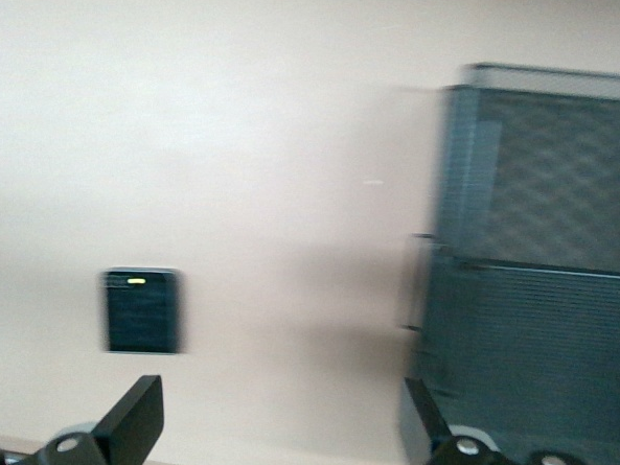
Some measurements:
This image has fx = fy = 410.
Along the viewing direction, how far away is the point at column 141, row 312? Measure in inches. Answer in JSON. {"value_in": 15.7}
How far back from the lens is the point at column 150, row 277? Measure in inches. Answer in JSON. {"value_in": 15.6}
Could you estimate how far the point at column 360, row 241 is from the camera? Measure in inches. Answer in JSON. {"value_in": 15.0}
Between the point at column 356, row 125 and the point at column 141, row 312, how far is it? Measure in inches. Answer in JSON. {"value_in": 10.8}
What depth does the camera see the point at column 258, row 302 at? Measure in inches. Answer in JSON. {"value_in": 15.5}
